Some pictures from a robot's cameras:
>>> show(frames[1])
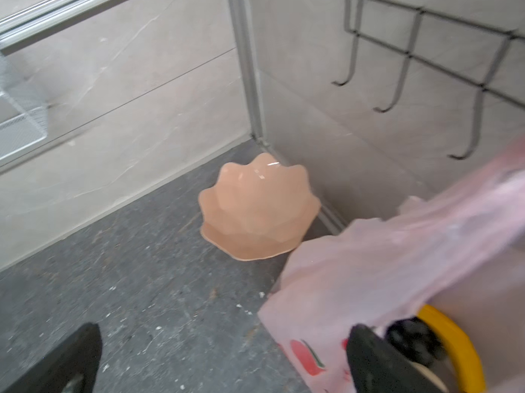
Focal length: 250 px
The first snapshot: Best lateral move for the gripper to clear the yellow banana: left.
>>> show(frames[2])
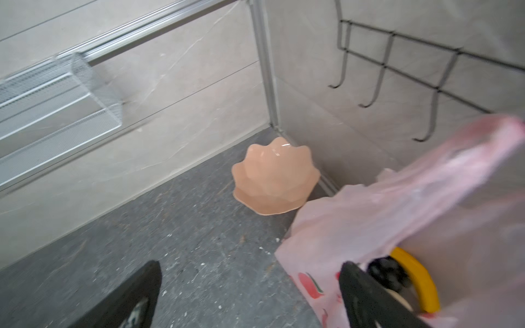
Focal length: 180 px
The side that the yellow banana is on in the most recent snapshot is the right.
